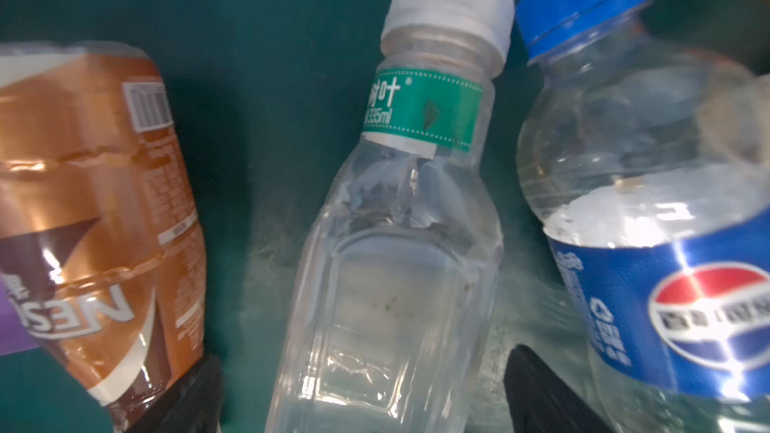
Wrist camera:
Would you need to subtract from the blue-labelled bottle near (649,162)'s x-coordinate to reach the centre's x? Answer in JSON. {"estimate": "yes"}
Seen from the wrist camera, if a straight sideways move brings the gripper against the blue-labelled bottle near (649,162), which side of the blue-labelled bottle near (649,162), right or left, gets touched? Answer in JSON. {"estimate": "left"}
